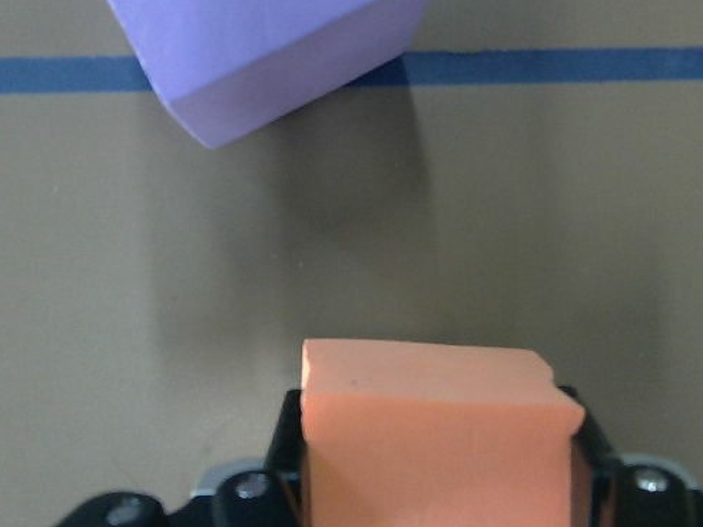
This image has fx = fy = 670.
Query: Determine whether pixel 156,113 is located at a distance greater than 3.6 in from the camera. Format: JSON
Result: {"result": true}
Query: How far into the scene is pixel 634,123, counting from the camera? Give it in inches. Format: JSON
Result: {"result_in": 7.7}
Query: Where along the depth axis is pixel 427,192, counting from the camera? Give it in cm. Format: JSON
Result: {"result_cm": 19.3}
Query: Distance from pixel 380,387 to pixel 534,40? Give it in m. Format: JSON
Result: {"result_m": 0.119}
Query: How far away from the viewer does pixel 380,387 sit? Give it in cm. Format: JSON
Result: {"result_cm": 13.3}
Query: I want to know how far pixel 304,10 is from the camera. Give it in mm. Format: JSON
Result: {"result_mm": 132}
